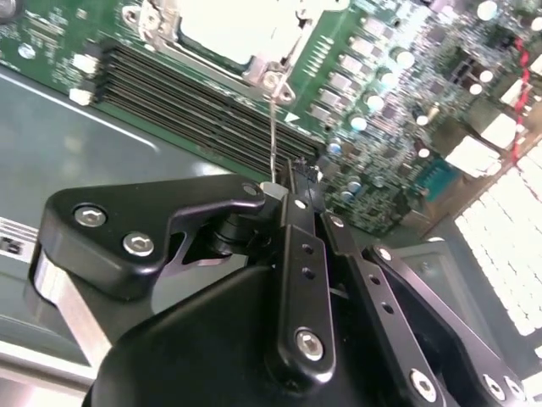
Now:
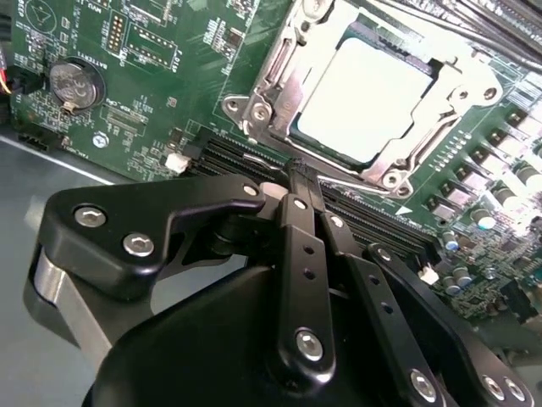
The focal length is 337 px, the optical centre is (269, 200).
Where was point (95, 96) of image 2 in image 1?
[15, 7]
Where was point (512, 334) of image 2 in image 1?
[401, 238]
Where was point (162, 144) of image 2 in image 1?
[78, 55]
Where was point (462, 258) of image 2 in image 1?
[352, 166]
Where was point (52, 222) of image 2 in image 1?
on the gripper
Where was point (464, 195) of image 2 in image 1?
[335, 96]
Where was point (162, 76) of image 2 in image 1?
out of view
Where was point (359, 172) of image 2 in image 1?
[241, 75]
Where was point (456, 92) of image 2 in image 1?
out of view
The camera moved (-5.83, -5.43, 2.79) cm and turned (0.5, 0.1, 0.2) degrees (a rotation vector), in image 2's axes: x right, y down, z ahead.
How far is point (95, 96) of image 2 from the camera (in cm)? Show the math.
Match in image 1: (15, 7)
Lens distortion: small
With the camera's turn undone = (15, 7) rotated by (-0.5, -0.1, -0.2) degrees = (15, 12)
Parallax in y = 12 - 96 = -84 px
Pixels from centre = 12 - 200 = -188 px
Depth = (focal length * move down - pixels from centre * move ahead) / parallax = (337 * (-5.43) - (-188) * 2.79) / (-84) = (-1829.91 - (-524.52)) / (-84) = -1305.39 / (-84) = 15.5 cm
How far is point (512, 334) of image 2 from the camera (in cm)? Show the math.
Match in image 1: (401, 238)
Lens distortion: small
With the camera's turn undone = (401, 238) rotated by (-0.5, -0.1, -0.2) degrees = (401, 240)
Parallax in x = 401 - 512 = -111 px
Pixels from centre = 401 - 269 = 132 px
Depth = (focal length * move right - pixels from centre * move ahead) / parallax = (337 * (-5.83) - 132 * 2.79) / (-111) = (-1964.71 - 368.28) / (-111) = -2332.99 / (-111) = 21.0 cm
